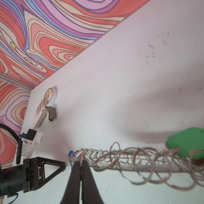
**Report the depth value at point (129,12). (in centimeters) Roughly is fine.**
42 centimeters

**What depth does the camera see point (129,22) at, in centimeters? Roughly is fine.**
39 centimeters

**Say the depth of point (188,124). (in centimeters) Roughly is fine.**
22 centimeters

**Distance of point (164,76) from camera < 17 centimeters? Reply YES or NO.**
NO

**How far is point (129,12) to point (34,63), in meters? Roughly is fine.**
0.53 meters

